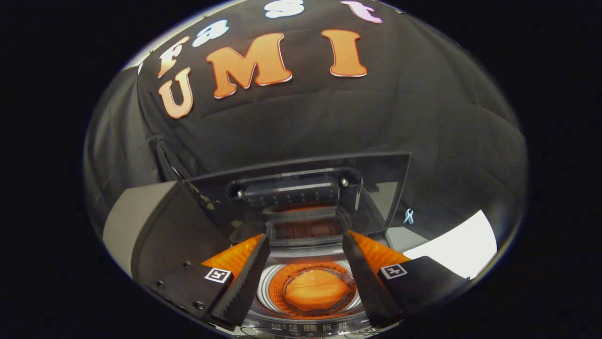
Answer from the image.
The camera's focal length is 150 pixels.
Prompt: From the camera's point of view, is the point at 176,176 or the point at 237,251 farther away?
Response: point at 176,176

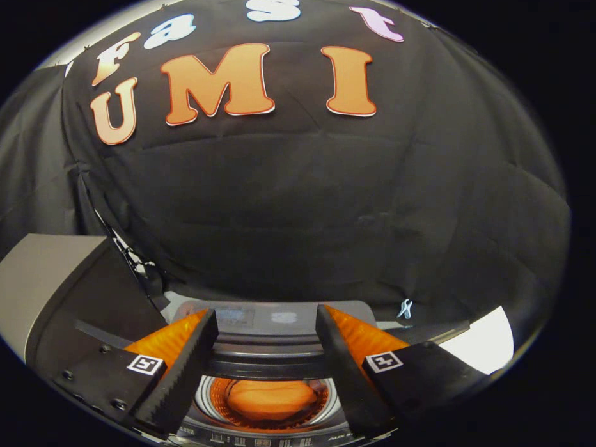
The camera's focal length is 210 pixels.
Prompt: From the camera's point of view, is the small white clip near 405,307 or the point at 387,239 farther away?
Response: small white clip near 405,307

